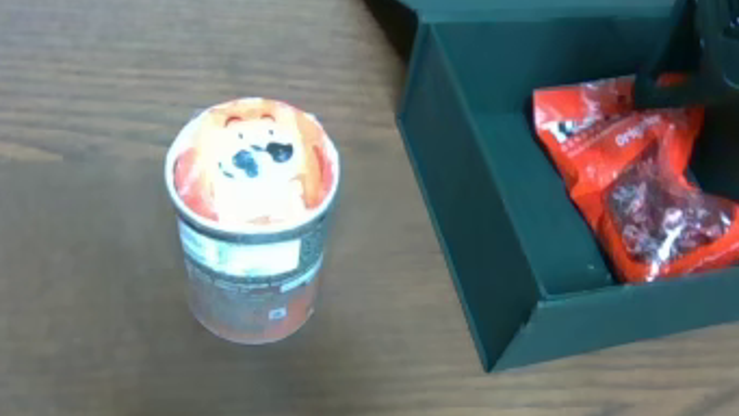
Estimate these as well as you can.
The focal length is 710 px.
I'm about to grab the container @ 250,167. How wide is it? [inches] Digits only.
2.3
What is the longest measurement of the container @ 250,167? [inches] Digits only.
4.6
